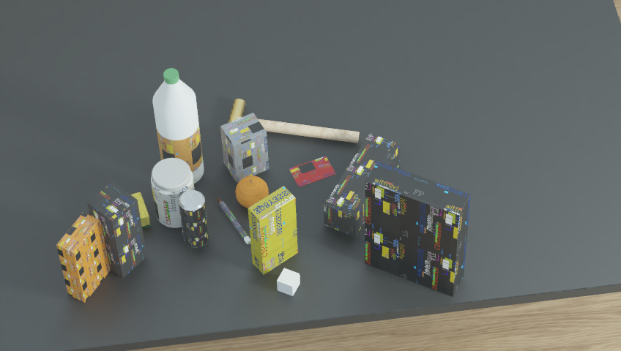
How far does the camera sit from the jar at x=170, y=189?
3.46 m
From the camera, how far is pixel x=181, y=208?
3.43 m
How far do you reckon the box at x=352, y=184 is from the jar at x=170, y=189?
0.38 m
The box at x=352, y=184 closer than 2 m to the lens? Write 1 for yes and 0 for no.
0
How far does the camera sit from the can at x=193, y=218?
3.44 m
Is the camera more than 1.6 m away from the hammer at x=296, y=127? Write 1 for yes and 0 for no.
1
